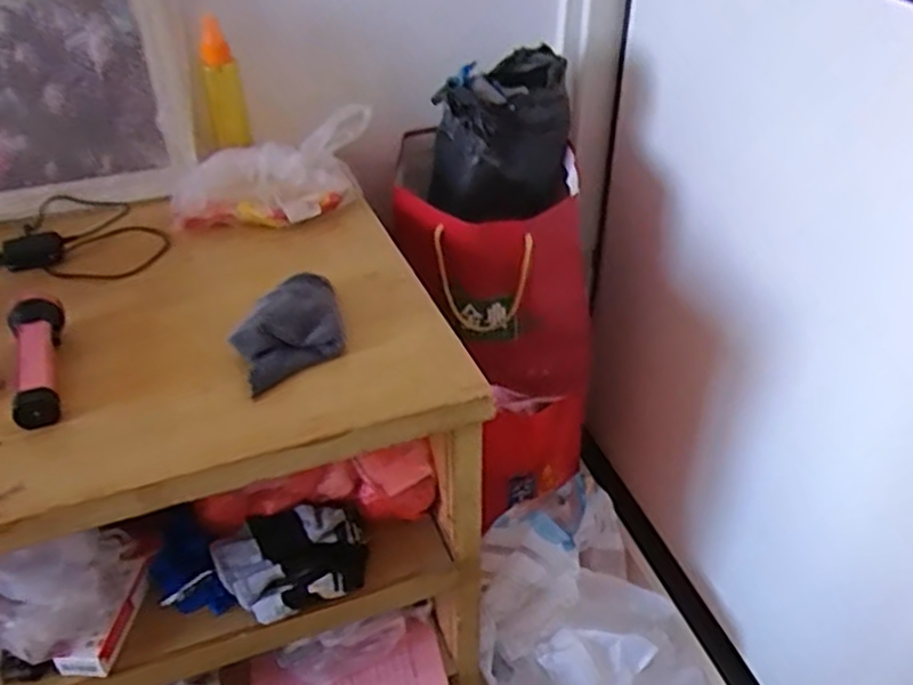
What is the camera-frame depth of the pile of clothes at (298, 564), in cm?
73.4
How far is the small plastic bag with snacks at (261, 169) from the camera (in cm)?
82.9
